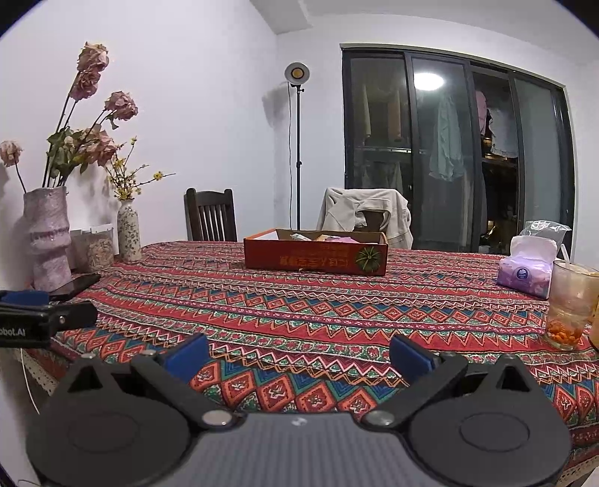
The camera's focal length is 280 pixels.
What's the distance to point 218,393 from the camera position? Reply in plain English.
Answer: Roughly 0.22m.
Guess how far point 525,233 is from the lens. Reply in plain English.
Answer: Somewhere near 0.58m.
Which object lies further away from the lens, point 494,416 or point 380,86? Reply in plain English.
Answer: Probably point 380,86.
Given 0.97m, is point 514,129 nearer the camera than that?
Answer: No.
